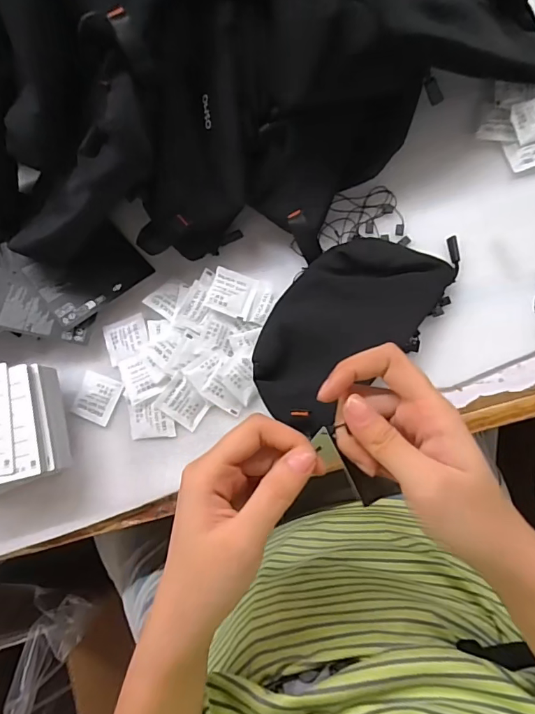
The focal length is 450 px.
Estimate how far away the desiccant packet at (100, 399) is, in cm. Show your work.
Opposite edges: (106, 376), (88, 421)
Physical size: about 4.6 cm
Size in pixels = sqrt((106 - 88)^2 + (421 - 376)^2) = 48 px
Distance from the camera = focal length * physical size / size in pixels = 450 * 4.6 / 48 = 43.1 cm
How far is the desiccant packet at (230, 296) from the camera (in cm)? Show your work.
Opposite edges: (210, 286), (252, 301)
Physical size: about 4.0 cm
Size in pixels = sqrt((252 - 210)^2 + (301 - 286)^2) = 45 px
Distance from the camera = focal length * physical size / size in pixels = 450 * 4.0 / 45 = 40.0 cm
